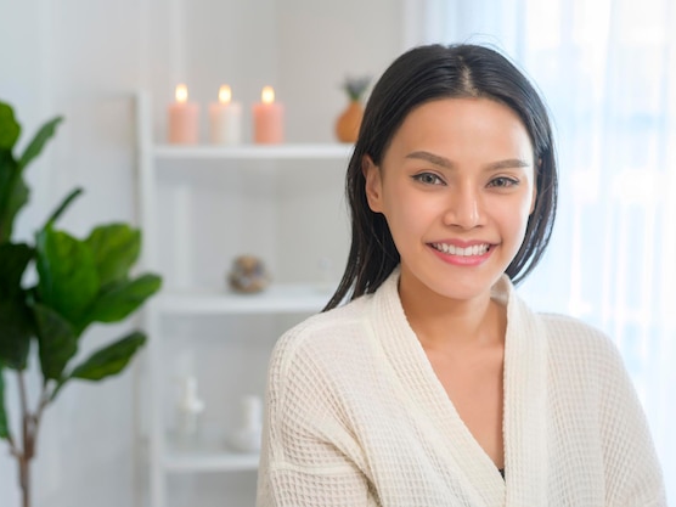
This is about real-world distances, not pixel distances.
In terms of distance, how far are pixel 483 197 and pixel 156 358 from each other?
73.4 inches

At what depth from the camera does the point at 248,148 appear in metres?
2.92

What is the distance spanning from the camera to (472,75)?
128 cm

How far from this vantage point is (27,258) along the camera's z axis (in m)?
2.43

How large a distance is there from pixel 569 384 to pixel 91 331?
1941 mm

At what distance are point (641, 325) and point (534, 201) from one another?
107 centimetres

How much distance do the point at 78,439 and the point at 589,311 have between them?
1482 mm

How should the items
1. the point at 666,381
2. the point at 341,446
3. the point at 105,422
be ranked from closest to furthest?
the point at 341,446, the point at 666,381, the point at 105,422

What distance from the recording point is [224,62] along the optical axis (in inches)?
132

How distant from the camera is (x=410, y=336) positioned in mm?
1351

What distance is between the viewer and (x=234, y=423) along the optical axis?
11.3 ft

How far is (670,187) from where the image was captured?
88.7 inches

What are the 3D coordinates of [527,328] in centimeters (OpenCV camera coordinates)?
(25, 10, 141)

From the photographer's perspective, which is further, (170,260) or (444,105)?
(170,260)

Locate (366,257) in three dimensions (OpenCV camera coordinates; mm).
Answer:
(39, 5, 1445)

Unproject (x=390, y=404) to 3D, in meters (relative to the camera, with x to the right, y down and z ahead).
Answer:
(0.07, 0.19, 1.30)

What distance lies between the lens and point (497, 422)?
4.46ft

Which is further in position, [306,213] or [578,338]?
[306,213]

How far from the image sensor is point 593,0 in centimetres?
242

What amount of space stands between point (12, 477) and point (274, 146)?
1135 millimetres

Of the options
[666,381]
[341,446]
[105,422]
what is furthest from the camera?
[105,422]

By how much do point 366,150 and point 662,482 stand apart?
1.88 feet

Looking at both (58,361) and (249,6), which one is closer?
(58,361)
